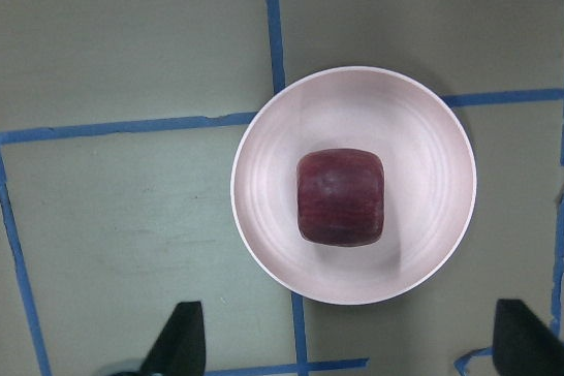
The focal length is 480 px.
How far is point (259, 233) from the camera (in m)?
0.405
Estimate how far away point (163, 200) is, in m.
0.408
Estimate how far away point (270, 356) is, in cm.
45.1
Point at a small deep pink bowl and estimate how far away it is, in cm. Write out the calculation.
Location: (372, 110)
Edges: (231, 185), (475, 185)
Apparent size = 475 - 231 = 244 px
True size ~ 19.4 cm
Distance from the camera = focal length * true size / apparent size = 480 * 19.4 / 244 = 38.2 cm
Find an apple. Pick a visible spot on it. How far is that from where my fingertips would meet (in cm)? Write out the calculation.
Where the fingertips would meet: at (347, 313), depth ~ 15.9 cm
Apple: at (340, 180), depth ~ 33.5 cm
Forward = object depth - fingertip depth = 33.5 - 15.9 = 17.6 cm
Right of the fingertips ~ 0.7 cm
Down from the fingertips ~ -5.0 cm
Total distance = sqrt(forward**2 + right**2 + down**2) = sqrt(17.6**2 + 0.7**2 + (-5.0)**2) = 18.3 cm
